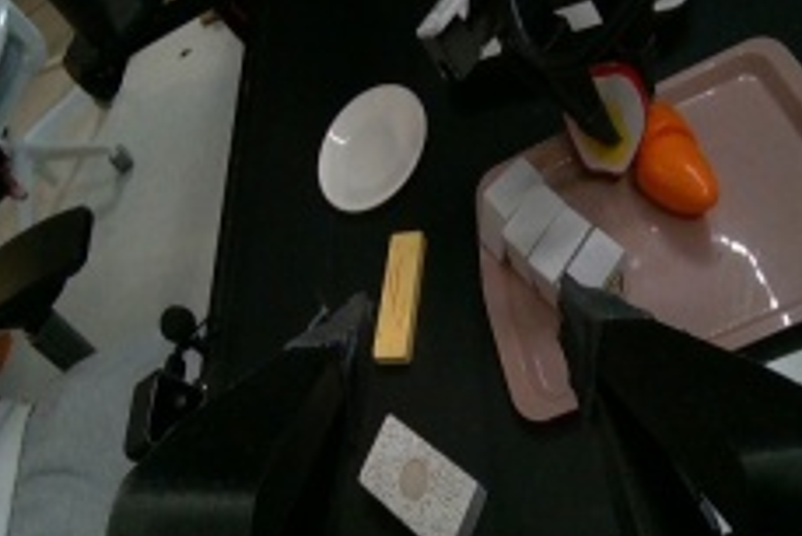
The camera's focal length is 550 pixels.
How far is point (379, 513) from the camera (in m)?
0.375
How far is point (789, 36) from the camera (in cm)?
39.7
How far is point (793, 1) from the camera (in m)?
0.407
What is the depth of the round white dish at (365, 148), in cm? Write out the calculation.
Physical size ≈ 10.7 cm
Edges: (372, 89), (372, 208)
Apparent size = 208 - 89 = 119 px
Depth = focal length · physical size / apparent size = 550 · 10.7 / 119 = 49.5 cm
